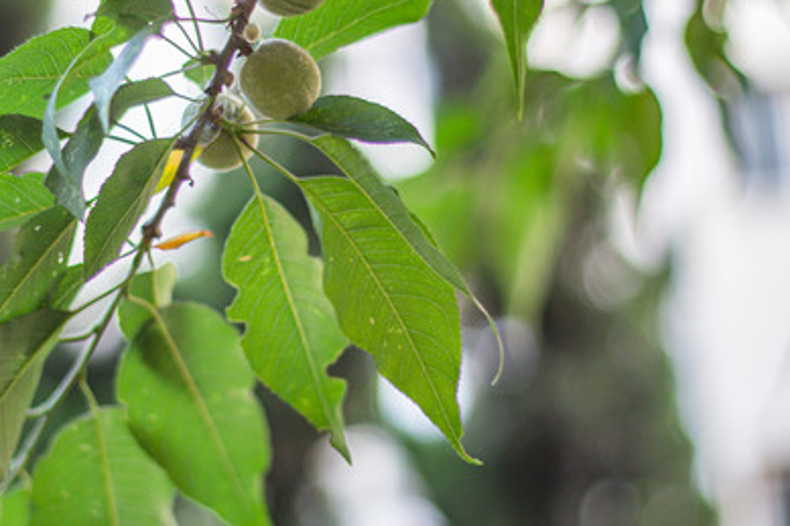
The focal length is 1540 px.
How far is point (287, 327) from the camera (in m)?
0.54
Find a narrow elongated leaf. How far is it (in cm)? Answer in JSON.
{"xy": [390, 301], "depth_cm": 49.3}
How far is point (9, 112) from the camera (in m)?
0.49
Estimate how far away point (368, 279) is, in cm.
49.6
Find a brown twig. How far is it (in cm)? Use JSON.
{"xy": [218, 84], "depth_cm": 47.3}
